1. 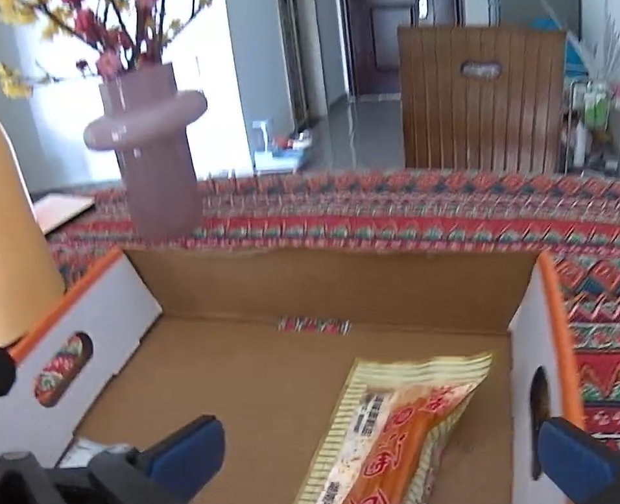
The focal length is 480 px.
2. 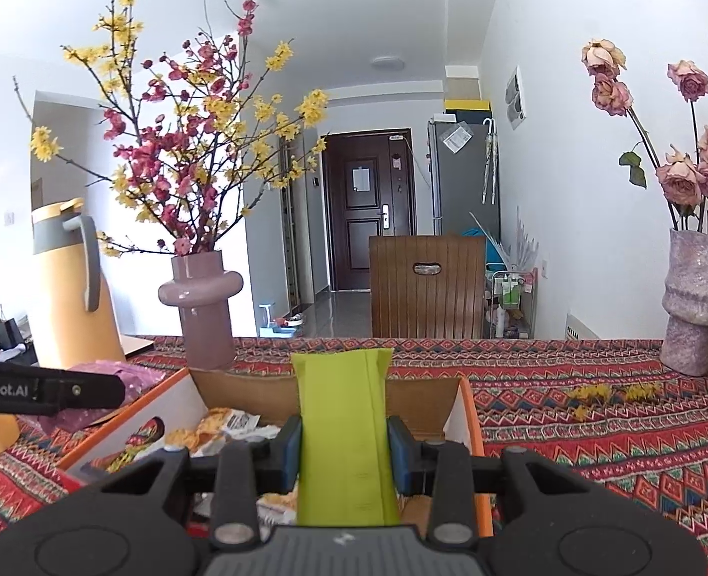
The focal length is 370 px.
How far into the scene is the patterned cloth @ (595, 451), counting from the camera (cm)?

30.6 cm

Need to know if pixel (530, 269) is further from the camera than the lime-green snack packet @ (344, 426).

yes

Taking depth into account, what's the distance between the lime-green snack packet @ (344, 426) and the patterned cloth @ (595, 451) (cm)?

34.3 cm

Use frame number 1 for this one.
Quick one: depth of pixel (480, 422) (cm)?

25.3 cm

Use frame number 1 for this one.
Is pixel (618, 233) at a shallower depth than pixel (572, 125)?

yes

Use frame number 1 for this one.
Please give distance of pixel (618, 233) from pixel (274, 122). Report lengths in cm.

301.2 cm

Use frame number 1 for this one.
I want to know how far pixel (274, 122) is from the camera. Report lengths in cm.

324.7 cm

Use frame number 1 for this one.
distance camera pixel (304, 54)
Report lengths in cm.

365.1 cm

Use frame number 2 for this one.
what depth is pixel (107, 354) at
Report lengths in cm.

42.9 cm

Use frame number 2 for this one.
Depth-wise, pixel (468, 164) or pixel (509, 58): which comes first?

pixel (509, 58)

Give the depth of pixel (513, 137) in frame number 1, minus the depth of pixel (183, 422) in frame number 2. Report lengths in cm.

67.2 cm

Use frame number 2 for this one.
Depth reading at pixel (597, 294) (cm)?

113.8 cm

